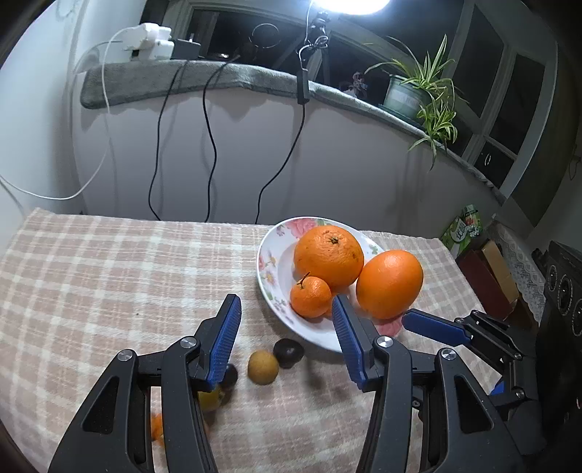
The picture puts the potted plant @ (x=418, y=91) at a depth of 387 millimetres.
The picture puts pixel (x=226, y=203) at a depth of 472 millimetres.
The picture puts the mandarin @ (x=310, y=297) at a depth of 190 millimetres.
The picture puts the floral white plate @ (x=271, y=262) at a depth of 222 millimetres.
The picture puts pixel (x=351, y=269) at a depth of 207 millimetres.
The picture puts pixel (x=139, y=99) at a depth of 261 millimetres.
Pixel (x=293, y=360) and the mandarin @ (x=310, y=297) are 57 millimetres apart.
